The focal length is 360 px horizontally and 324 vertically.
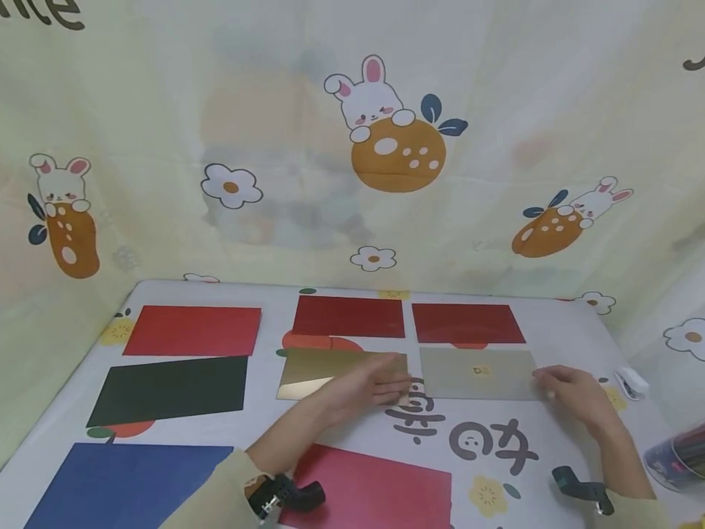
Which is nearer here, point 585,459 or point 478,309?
point 585,459

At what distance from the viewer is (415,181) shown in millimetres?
543

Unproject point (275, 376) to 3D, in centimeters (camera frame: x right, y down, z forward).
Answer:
(-13.3, 21.5, 63.4)

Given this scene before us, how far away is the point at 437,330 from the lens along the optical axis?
2.394 feet

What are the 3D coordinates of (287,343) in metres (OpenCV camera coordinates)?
(-0.121, 0.164, 0.686)

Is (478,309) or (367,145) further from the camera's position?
(478,309)

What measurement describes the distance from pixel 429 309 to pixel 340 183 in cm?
37.4

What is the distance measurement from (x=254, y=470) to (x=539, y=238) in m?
0.61

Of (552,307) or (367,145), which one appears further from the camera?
(552,307)

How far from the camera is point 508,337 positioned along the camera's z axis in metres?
0.72

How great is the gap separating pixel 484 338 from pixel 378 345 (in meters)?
0.22

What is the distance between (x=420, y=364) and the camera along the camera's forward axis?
2.178 ft

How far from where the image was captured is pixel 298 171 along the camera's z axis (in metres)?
0.55

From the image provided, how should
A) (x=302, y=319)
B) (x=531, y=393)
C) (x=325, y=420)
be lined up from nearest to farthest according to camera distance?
(x=325, y=420)
(x=531, y=393)
(x=302, y=319)

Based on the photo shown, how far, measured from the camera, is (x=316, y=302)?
30.76 inches

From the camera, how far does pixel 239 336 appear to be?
2.254ft

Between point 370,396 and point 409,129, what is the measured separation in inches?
17.06

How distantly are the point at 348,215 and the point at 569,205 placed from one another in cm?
38.0

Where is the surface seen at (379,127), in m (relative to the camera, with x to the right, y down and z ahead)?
(0.036, -0.201, 0.476)

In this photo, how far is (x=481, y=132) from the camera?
47.7cm

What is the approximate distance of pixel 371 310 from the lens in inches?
30.24

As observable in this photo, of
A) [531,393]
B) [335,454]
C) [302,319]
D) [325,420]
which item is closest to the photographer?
[325,420]

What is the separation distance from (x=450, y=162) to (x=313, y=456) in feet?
1.68
